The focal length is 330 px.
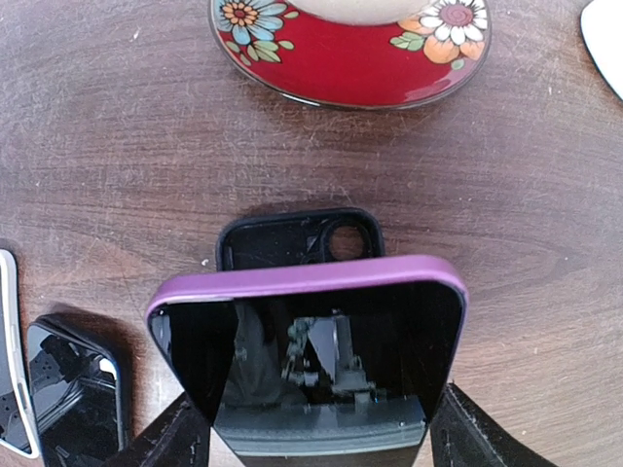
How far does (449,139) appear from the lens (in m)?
0.16

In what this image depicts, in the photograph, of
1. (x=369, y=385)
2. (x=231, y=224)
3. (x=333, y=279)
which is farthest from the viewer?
(x=231, y=224)

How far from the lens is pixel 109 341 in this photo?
5.73 inches

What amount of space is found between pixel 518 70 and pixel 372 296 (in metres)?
0.19

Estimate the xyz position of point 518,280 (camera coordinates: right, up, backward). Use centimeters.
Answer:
(11.0, -2.7, -15.5)

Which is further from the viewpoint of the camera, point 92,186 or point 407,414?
point 92,186

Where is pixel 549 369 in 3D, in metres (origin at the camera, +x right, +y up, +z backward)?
(0.140, -0.083, -0.152)

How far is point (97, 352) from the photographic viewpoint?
0.442ft

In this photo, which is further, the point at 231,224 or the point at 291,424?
the point at 231,224

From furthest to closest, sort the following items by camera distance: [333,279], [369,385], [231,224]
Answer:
[231,224], [369,385], [333,279]

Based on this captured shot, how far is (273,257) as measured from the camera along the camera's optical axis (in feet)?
0.50

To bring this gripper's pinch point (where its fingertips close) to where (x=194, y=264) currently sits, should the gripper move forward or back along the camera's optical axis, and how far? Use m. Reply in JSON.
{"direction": "forward", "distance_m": 0.063}

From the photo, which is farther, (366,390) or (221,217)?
(221,217)

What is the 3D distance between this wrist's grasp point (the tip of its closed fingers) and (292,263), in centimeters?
7.4

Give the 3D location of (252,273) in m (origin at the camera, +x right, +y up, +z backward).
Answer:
(-0.013, -0.009, -0.066)

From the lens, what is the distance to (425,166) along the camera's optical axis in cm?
15.8

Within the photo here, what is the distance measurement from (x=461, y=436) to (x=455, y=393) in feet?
0.04

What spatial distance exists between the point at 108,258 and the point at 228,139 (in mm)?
92

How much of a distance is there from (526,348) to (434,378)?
0.12 metres

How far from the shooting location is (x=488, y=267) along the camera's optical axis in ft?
0.51

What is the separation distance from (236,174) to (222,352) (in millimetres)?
101

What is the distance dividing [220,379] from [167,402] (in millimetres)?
103

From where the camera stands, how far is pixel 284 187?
15.7 centimetres

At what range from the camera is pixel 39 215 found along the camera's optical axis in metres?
0.16

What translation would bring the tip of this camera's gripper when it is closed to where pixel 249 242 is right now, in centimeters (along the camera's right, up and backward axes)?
(-3.3, 4.9, -6.1)

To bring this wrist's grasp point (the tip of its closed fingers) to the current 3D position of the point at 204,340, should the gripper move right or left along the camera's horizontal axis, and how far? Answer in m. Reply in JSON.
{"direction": "left", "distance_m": 0.028}

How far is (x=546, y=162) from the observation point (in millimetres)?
159
